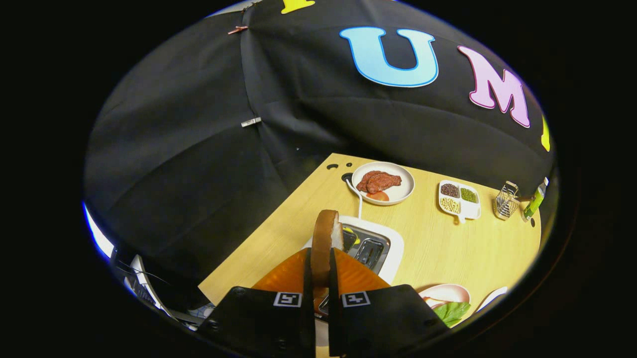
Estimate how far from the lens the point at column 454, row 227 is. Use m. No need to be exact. 0.33 m
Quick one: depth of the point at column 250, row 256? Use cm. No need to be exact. 36 cm
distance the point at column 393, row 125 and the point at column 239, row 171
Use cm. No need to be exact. 68 cm
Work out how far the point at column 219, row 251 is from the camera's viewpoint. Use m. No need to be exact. 0.61 m
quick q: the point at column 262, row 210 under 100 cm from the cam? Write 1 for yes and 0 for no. 1
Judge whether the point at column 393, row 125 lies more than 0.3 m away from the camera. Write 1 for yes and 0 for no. 1
